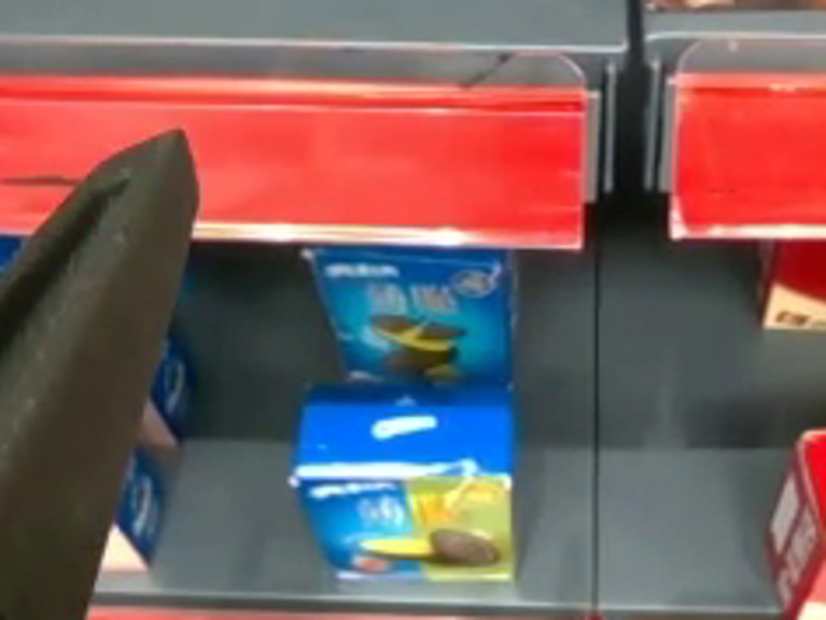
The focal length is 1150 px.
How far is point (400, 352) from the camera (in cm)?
60.1
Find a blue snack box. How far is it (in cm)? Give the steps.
Location: (400, 478)
Endpoints: (295, 483), (509, 483)
Span in pixels = 509 − 295 = 214 px
Physical span ≈ 9.3 cm
Depth = focal length × physical span / span in pixels = 1150 × 9.3 / 214 = 50.0 cm
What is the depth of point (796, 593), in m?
0.544
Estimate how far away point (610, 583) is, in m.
0.580
